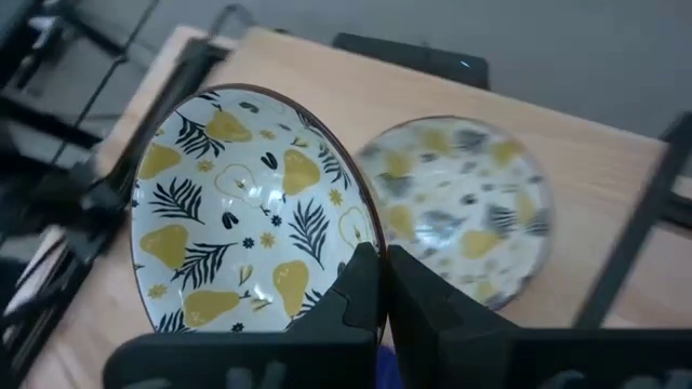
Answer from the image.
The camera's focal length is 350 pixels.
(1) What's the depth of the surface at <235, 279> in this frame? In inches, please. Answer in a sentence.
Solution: The camera is separated from the surface at <235, 279> by 6.1 in.
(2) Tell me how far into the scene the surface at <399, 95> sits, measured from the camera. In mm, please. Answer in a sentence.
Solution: The camera is separated from the surface at <399, 95> by 290 mm.
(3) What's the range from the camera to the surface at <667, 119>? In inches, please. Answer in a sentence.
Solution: Looking through the camera, the surface at <667, 119> is about 34.8 in away.
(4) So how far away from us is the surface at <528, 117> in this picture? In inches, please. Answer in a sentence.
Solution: Measured from the camera, the surface at <528, 117> is 9.5 in away.
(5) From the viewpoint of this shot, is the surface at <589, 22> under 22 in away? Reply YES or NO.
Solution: NO.
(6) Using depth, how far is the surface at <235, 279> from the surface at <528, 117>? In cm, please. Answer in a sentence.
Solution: The real-world distance between the surface at <235, 279> and the surface at <528, 117> is approximately 21.5 cm.
